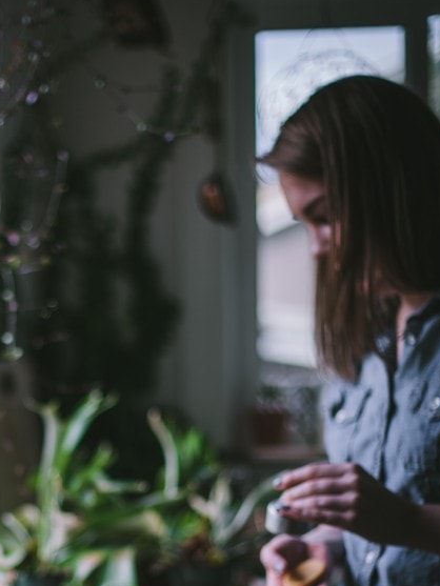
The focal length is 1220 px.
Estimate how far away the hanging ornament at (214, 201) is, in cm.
306.6
